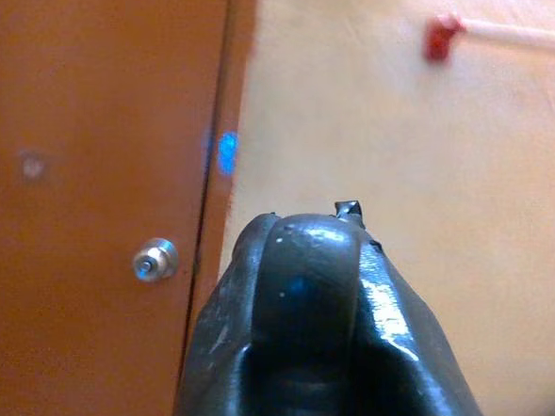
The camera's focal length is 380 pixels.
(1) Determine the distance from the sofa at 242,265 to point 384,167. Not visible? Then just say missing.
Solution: missing
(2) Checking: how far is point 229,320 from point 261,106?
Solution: 57.3 cm
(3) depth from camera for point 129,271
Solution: 59.2 cm
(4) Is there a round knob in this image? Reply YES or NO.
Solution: YES
